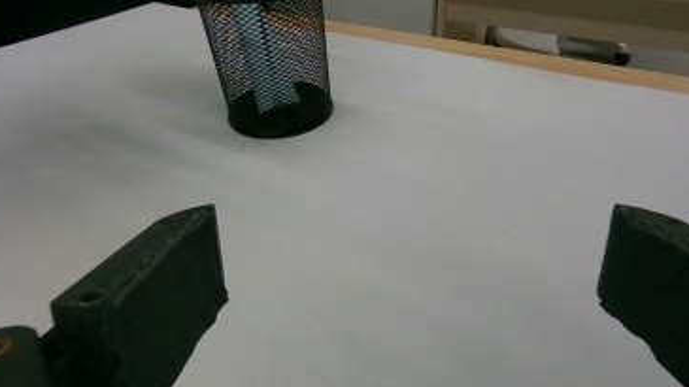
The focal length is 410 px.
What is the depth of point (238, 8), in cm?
23.9
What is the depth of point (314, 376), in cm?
16.0
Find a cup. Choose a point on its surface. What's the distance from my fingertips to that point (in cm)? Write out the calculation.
Where the fingertips would meet: at (405, 217), depth ≈ 11.2 cm
Cup: at (267, 53), depth ≈ 26.1 cm
Forward = object depth − fingertip depth = 26.1 − 11.2 = 14.9 cm
Right of the fingertips ≈ -7.6 cm
Down from the fingertips ≈ -9.6 cm
Straight-line distance = √(forward² + right² + down²) = √(14.9² + (-7.6)² + (-9.6)²) = 19.3 cm
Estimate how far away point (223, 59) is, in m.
0.269
